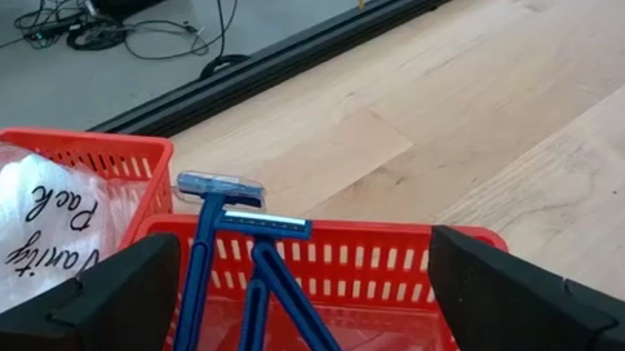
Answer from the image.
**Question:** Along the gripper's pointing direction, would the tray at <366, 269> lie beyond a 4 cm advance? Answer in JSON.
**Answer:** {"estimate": true}

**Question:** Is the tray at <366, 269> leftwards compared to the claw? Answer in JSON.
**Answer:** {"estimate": false}

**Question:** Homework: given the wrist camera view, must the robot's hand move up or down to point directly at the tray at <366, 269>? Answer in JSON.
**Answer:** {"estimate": "down"}

